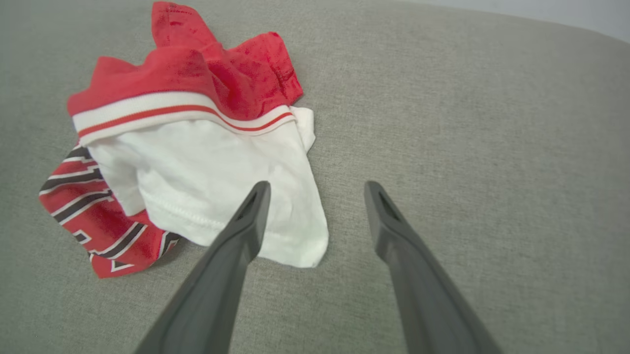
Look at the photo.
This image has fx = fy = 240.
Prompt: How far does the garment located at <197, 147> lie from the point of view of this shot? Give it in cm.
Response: 13.7 cm

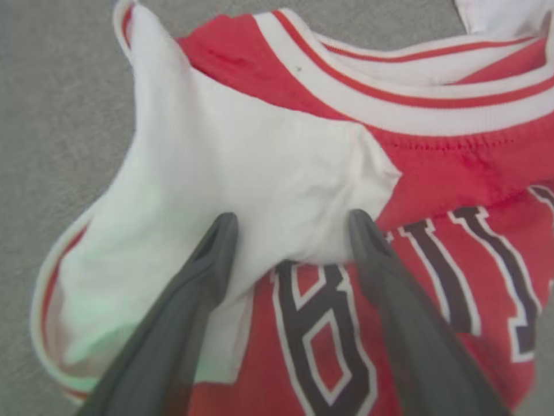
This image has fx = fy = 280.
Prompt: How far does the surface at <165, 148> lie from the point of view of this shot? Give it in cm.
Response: 10.4 cm

